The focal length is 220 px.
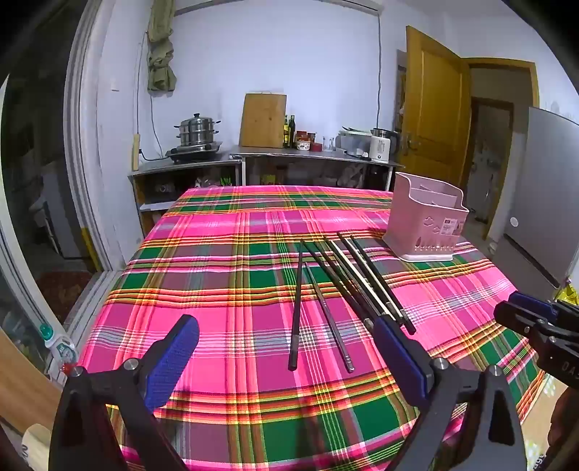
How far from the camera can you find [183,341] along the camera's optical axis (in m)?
0.09

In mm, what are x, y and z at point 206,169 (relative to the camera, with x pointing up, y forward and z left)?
(537, 1281, 515)

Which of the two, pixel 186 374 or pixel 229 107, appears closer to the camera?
pixel 186 374

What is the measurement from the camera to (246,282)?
29.5 cm

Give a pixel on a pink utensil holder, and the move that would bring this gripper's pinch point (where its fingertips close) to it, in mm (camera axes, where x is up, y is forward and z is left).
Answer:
(427,221), offset (88, 189, -237)

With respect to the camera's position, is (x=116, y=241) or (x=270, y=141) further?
(x=270, y=141)

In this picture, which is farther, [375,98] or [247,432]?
[375,98]

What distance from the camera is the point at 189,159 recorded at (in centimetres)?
117.4

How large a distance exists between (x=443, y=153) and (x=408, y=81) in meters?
0.70

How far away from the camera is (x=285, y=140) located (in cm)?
154.3

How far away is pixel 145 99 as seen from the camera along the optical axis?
1028mm

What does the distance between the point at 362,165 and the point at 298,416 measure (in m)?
1.80

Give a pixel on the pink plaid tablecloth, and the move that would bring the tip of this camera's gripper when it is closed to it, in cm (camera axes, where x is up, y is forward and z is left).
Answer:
(217,254), offset (3.3, 21.7, 11.2)

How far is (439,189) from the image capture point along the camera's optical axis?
0.38 metres

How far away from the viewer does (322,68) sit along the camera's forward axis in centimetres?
129.1

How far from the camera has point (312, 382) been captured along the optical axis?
0.18 m

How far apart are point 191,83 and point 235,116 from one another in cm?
47.3

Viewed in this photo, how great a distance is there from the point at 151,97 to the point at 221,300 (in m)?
1.85

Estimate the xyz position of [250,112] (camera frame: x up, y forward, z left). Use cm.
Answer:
(105.5, 140.8, 27.2)
